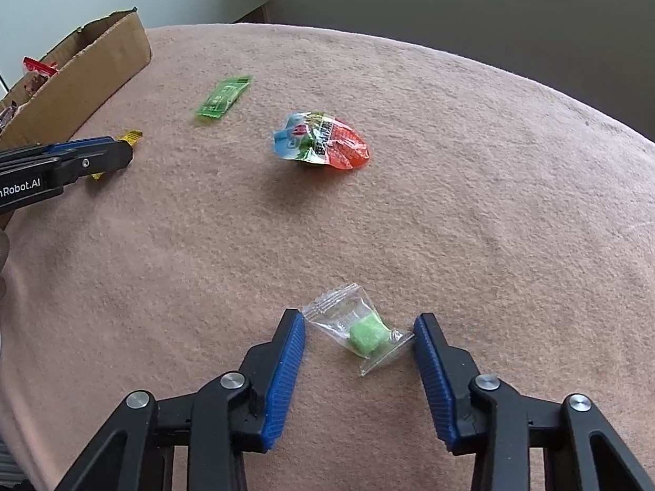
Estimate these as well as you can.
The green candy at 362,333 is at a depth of 118 mm.
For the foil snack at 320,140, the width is 48 mm.
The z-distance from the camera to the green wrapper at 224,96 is 196 mm.
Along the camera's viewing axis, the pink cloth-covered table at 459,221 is 147 mm out.
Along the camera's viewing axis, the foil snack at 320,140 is 151 mm out.
